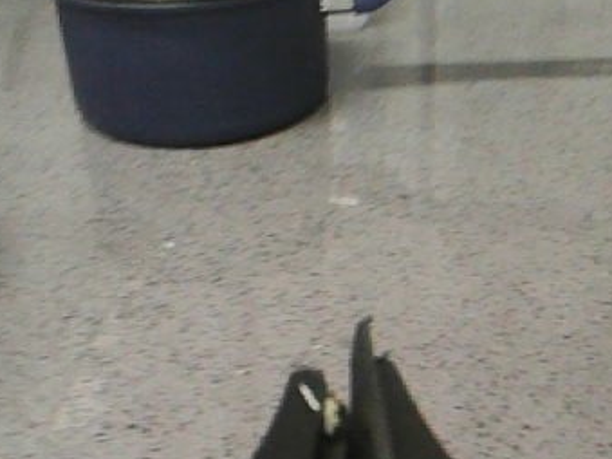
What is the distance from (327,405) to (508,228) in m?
0.33

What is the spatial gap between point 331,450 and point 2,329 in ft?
0.99

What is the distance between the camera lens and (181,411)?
0.32m

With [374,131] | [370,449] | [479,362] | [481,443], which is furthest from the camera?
[374,131]

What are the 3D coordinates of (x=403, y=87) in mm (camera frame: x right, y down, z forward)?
(62, -90, 562)

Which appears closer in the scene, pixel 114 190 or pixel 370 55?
pixel 114 190

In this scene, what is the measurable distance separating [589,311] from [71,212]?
251 mm

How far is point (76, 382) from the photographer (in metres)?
0.34

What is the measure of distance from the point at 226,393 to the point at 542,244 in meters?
0.16

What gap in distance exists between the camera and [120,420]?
1.045 ft

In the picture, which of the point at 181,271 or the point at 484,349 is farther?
the point at 181,271

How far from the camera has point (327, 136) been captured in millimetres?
507

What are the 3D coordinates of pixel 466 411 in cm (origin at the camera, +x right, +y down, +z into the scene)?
(5.6, 6.3, 31.2)

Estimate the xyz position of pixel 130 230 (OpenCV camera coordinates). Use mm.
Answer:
(-84, 0, 428)

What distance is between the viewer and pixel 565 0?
0.70m

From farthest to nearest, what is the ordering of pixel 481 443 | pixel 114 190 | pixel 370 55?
pixel 370 55 → pixel 114 190 → pixel 481 443

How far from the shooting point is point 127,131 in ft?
1.65

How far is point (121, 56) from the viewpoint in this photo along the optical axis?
18.71 inches

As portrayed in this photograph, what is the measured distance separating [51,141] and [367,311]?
0.809 feet

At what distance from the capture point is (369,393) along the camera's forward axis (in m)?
0.10

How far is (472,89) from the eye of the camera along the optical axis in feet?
1.82

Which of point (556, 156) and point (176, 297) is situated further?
point (556, 156)

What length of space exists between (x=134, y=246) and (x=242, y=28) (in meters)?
0.13
